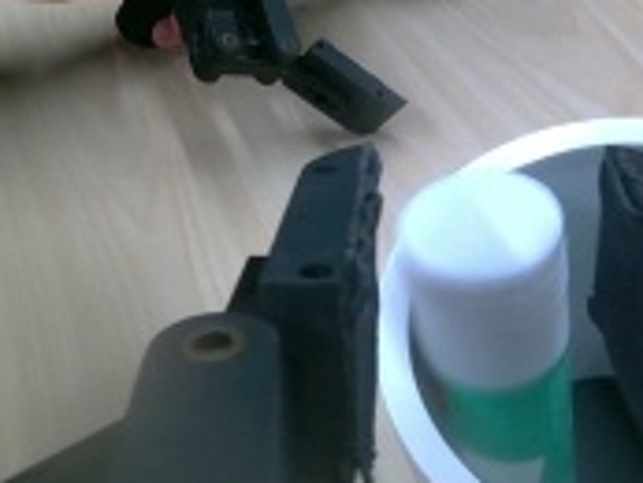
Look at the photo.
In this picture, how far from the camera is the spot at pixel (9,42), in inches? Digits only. 16.0
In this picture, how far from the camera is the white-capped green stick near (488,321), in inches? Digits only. 3.7
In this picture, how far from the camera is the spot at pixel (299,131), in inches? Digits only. 12.4
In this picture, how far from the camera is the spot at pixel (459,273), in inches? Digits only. 3.5
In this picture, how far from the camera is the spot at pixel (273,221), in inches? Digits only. 11.3
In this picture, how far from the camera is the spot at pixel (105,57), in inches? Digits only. 14.9
